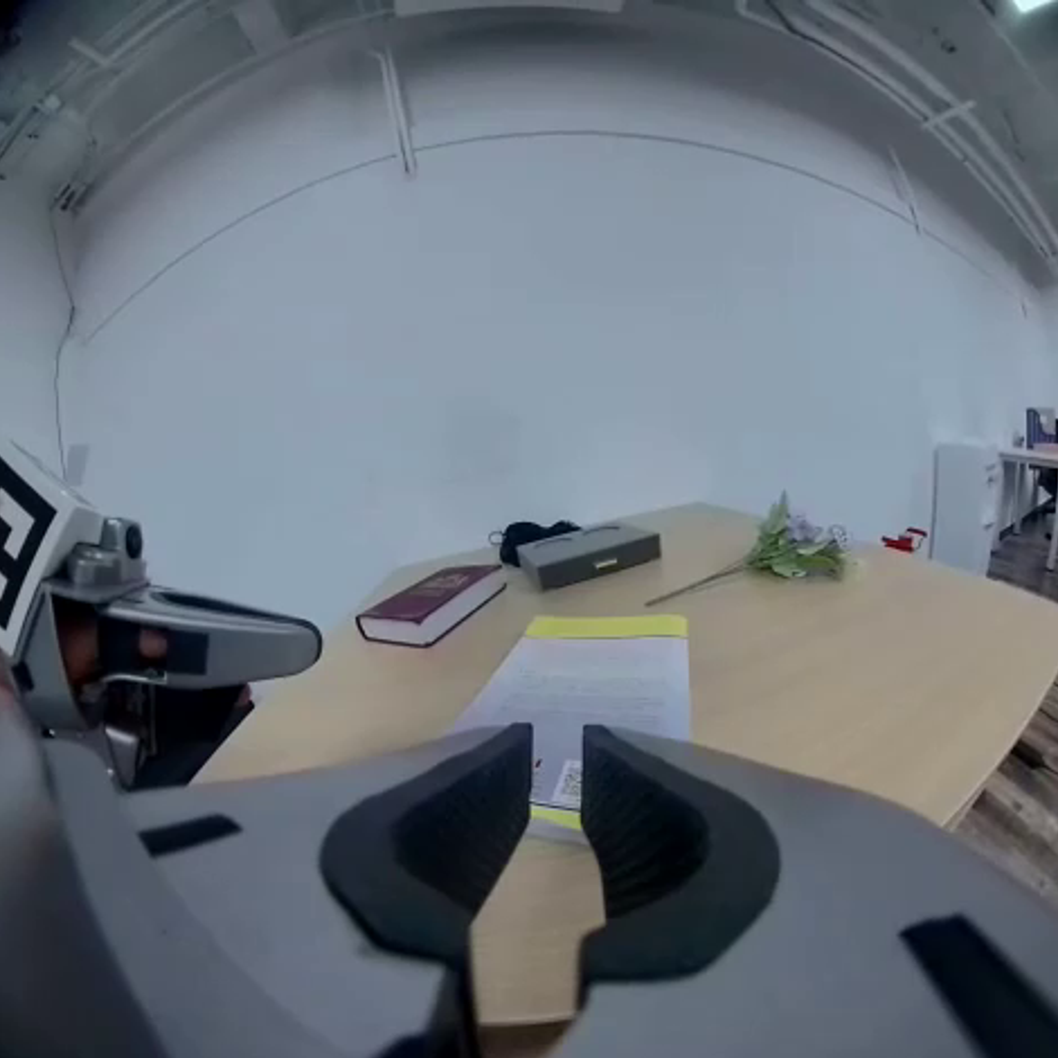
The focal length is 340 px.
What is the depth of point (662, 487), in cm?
107.8
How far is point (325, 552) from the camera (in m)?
0.95
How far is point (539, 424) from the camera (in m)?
0.96
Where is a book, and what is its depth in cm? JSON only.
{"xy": [415, 617], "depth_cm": 45.0}
